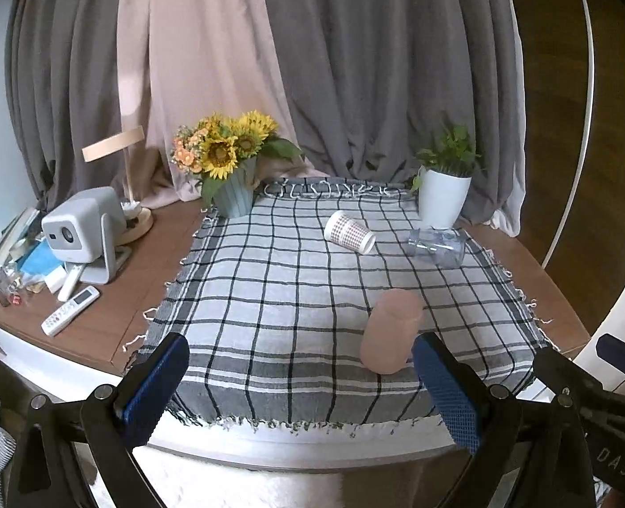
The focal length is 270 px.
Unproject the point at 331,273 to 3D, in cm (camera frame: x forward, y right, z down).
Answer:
(52.0, 3.6, 3.7)

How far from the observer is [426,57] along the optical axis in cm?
54.5

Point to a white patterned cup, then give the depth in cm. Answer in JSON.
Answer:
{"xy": [349, 231], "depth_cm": 55.4}

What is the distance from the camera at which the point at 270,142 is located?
2.193ft

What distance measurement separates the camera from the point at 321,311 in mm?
441

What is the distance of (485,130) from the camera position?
56.5 centimetres

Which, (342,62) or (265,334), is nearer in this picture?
(265,334)

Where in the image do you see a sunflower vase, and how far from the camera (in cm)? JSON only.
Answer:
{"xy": [233, 195], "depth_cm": 66.4}

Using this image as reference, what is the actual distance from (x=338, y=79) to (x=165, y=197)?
646 millimetres

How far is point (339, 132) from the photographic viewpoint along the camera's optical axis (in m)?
0.708

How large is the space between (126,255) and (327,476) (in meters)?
0.978

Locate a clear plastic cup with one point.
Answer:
[437, 247]

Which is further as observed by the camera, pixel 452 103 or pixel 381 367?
pixel 452 103

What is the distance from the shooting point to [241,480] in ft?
2.330

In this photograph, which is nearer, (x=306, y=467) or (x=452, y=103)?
(x=452, y=103)

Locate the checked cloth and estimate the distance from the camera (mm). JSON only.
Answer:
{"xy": [277, 292], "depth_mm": 474}

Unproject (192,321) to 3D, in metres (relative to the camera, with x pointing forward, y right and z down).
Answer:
(0.412, -0.198, 0.112)

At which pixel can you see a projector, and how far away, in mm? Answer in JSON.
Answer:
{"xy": [81, 226], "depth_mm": 384}

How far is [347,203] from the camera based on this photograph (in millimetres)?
778

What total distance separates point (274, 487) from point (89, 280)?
2.943 ft

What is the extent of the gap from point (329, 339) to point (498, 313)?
1.077 ft

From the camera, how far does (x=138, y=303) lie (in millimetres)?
441

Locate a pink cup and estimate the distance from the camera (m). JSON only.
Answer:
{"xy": [390, 331], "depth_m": 0.301}
